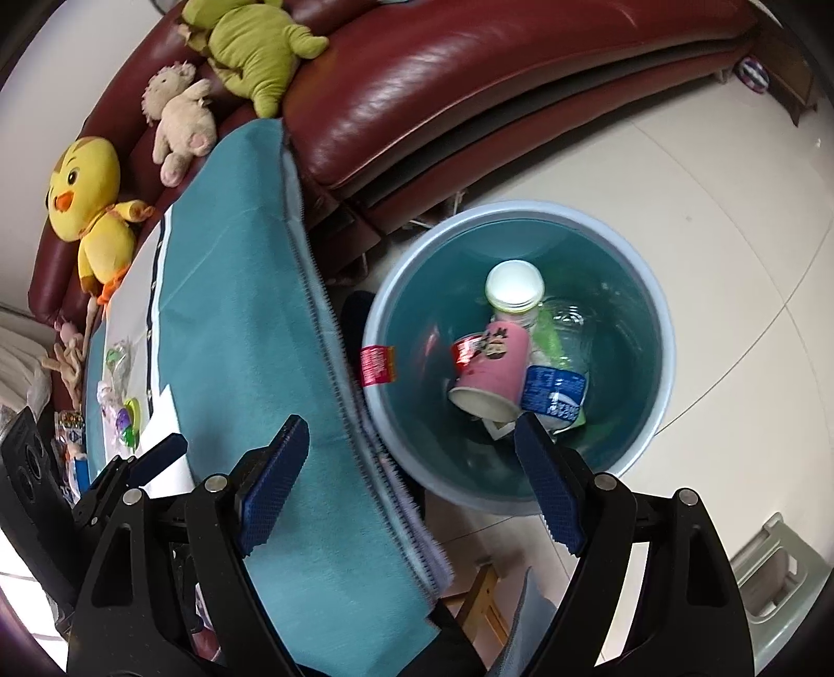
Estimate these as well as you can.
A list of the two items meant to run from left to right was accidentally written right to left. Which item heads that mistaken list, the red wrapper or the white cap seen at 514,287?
the white cap
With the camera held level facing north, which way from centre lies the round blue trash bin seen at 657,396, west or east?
east
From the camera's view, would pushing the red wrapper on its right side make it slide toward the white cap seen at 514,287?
no
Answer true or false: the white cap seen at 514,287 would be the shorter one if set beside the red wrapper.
false
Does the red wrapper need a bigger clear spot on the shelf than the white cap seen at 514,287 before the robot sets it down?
no
